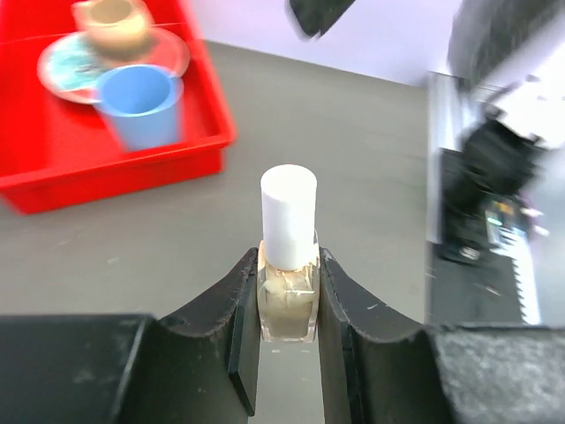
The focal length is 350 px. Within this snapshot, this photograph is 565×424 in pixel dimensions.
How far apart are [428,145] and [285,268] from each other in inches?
20.58

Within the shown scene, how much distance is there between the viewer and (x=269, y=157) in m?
0.516

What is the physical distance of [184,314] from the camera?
0.080 meters

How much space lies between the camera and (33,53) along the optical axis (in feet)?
1.979

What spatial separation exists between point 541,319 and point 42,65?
2.607 feet

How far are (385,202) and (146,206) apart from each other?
0.325m

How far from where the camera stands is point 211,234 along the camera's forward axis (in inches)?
17.19

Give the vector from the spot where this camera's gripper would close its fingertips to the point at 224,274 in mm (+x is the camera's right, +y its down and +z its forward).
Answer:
(-75, 54, 260)

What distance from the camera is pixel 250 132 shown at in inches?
21.31

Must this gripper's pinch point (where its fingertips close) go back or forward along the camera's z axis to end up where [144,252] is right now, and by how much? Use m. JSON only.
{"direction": "forward", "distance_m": 0.267}

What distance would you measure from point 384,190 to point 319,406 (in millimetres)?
297

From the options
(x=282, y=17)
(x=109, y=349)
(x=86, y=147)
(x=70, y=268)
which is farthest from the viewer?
(x=282, y=17)

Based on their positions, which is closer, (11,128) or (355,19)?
(11,128)

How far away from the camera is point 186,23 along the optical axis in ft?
1.840

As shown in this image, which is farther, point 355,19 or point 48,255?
point 355,19

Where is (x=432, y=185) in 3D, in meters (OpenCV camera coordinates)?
(0.216, -0.041, 0.512)

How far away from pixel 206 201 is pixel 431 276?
30.6 centimetres

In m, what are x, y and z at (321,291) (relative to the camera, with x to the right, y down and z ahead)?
(0.011, 0.025, 0.108)

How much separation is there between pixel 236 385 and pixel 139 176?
404 mm

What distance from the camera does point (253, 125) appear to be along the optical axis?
55.1cm

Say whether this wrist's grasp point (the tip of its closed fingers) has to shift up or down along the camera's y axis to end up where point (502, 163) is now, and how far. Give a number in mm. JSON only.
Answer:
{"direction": "up", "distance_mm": 72}

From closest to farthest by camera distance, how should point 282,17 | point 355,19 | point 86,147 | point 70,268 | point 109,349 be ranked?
point 109,349
point 70,268
point 86,147
point 355,19
point 282,17

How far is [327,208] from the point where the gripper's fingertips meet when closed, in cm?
33.1

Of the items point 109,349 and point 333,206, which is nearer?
point 109,349

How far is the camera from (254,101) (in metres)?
0.584

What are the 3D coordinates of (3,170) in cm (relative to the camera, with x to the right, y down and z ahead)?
(-34.6, -5.2, 41.7)

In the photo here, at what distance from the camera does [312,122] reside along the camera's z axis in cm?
56.8
